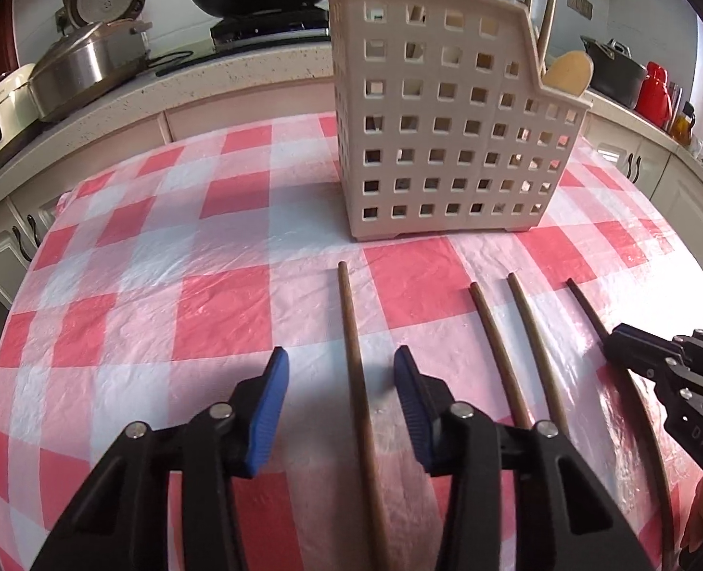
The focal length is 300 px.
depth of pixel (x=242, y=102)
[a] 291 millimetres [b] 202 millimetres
a
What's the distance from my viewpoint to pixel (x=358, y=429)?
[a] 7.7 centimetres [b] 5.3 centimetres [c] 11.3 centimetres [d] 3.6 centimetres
c
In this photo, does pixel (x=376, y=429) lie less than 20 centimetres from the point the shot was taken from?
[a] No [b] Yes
b
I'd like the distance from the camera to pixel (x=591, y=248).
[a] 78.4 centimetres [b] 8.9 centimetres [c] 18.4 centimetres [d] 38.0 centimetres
c
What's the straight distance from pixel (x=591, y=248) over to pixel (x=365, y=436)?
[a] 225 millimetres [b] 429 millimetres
a
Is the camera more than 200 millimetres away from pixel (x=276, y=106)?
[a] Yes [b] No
a
